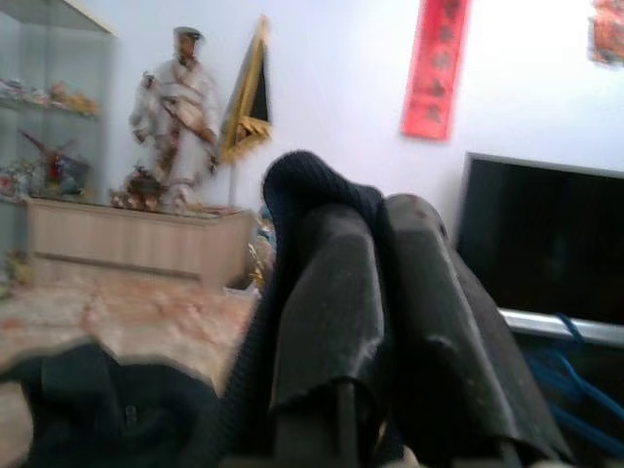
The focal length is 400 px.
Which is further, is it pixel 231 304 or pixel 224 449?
pixel 231 304

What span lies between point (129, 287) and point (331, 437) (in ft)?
3.006

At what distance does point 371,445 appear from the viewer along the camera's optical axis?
0.068m

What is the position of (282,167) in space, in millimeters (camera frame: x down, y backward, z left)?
(-15, -92, 7)

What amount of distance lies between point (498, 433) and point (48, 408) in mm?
367

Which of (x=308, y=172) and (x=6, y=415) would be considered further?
(x=6, y=415)

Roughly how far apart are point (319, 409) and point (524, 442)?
3.3 cm

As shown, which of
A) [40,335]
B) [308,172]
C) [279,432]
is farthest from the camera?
[40,335]

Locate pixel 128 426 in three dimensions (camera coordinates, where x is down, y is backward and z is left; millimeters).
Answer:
(162, -323, 153)

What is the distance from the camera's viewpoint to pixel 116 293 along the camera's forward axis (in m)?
0.826

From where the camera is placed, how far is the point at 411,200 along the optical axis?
9.2 centimetres

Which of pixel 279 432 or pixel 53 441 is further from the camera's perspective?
pixel 53 441

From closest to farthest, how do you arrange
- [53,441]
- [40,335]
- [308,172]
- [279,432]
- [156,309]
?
[279,432]
[308,172]
[53,441]
[40,335]
[156,309]

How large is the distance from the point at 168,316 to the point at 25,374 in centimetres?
42.3

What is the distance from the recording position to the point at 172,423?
13.25 inches

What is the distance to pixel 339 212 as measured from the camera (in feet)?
0.277

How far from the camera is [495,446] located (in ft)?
0.205

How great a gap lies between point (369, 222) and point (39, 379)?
0.348m

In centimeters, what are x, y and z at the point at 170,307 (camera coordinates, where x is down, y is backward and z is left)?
(15.4, -78.3, 28.6)

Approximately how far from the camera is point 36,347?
0.551m

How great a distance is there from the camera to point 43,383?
0.309m

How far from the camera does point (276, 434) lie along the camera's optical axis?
0.207ft

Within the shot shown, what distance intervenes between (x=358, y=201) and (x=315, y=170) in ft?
0.040
